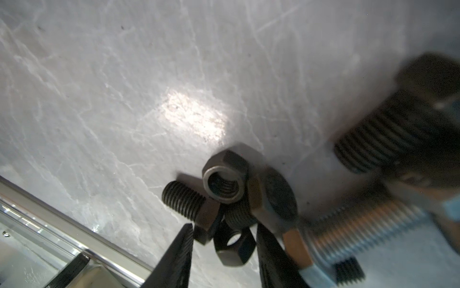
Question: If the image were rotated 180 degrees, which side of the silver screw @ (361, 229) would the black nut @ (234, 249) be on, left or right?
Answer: right

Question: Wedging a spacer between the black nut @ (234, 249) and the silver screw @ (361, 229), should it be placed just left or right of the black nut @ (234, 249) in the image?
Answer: right

